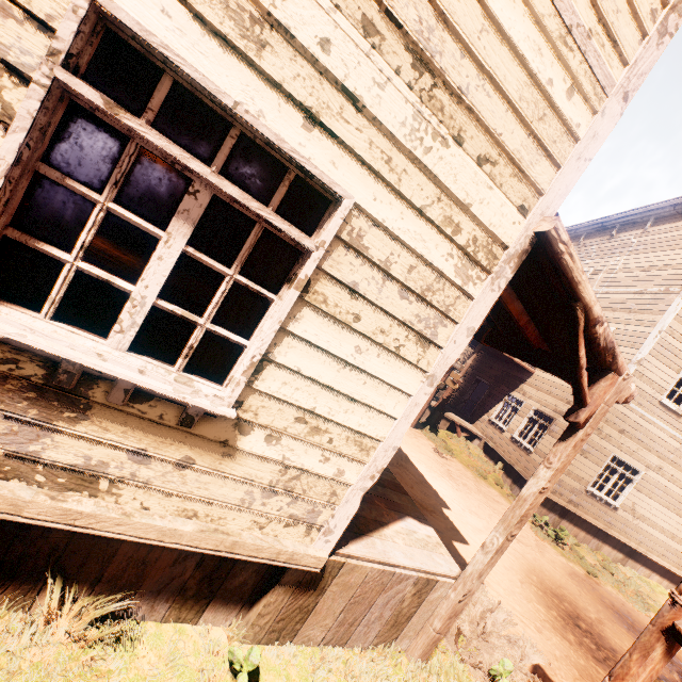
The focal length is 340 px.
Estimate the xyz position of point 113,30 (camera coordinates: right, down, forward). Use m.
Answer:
(-0.98, -1.34, 1.47)

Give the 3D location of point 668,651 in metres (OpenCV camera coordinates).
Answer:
(2.55, 2.42, 2.66)

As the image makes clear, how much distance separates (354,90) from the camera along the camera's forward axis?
1.81m

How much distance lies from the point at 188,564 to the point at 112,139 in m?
2.80

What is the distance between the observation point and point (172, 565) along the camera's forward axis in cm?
251

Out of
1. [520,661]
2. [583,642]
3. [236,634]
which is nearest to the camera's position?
[236,634]

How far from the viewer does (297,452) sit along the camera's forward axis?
2.43 meters

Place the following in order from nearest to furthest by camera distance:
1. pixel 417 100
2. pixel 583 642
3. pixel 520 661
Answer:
pixel 417 100 → pixel 520 661 → pixel 583 642

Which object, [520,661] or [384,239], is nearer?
[384,239]

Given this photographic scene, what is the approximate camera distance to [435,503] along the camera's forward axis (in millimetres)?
7980

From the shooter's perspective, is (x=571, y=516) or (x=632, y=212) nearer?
(x=571, y=516)

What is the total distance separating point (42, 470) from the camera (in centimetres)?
190

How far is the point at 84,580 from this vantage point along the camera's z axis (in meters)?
2.31

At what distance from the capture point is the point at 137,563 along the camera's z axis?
241cm

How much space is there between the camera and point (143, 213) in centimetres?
997

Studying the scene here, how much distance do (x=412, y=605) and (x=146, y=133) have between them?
4410 mm

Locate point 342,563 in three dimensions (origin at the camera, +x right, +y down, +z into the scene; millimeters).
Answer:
(14, 1903, 2920)

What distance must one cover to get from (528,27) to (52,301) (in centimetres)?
307

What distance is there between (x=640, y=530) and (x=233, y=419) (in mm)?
16385

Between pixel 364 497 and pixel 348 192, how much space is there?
343 cm

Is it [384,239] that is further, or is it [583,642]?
[583,642]

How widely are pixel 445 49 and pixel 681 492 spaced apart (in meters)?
16.8

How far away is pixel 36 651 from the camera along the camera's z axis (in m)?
2.11
